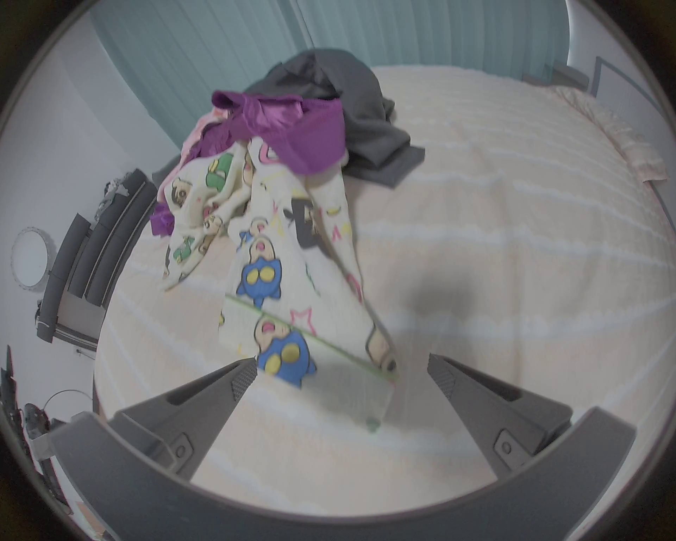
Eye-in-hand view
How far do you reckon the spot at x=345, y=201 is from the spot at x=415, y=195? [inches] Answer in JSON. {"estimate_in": 3}
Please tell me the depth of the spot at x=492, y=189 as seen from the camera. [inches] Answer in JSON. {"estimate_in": 6}
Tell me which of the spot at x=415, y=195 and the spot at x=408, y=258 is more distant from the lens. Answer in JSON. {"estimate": "spot at x=415, y=195"}
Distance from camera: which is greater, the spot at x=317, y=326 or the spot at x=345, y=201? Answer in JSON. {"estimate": "spot at x=345, y=201"}
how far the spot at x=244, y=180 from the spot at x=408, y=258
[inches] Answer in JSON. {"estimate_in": 7}
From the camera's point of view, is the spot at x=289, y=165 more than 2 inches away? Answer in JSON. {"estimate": true}
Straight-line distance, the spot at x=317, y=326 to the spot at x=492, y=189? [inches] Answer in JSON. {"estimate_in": 8}
